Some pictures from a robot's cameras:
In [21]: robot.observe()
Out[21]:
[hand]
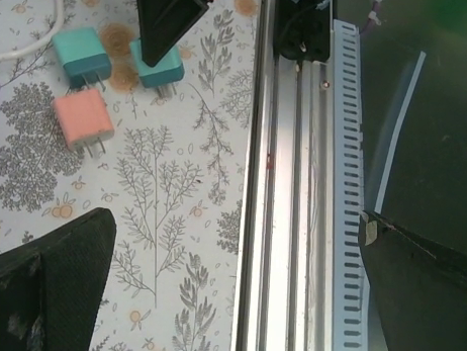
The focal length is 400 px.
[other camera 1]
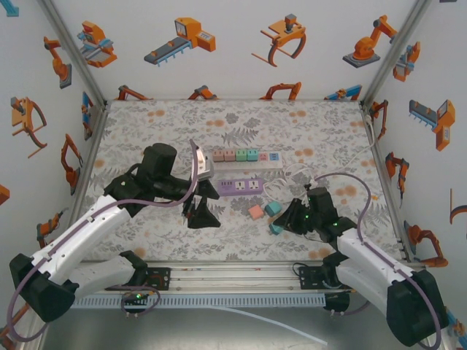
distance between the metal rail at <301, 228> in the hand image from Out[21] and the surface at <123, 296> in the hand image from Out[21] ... 18.6 cm.
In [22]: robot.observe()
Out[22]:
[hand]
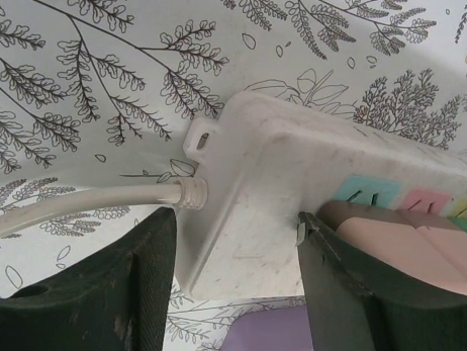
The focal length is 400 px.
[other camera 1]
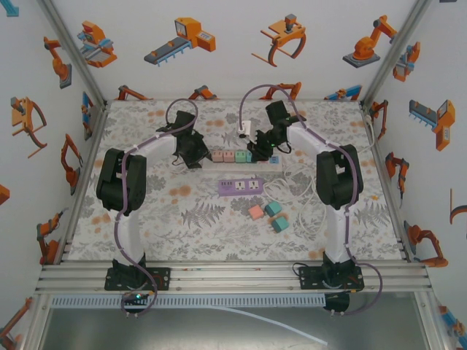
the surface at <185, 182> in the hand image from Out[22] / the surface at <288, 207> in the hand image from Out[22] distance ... 3.8 cm.
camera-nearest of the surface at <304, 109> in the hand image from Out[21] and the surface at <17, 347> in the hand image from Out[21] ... The surface at <17, 347> in the hand image from Out[21].
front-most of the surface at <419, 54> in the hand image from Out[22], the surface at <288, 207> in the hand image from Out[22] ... The surface at <288, 207> in the hand image from Out[22].
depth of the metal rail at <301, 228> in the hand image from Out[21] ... 41.2 cm.
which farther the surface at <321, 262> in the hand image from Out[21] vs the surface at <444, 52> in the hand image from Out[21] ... The surface at <444, 52> in the hand image from Out[21].
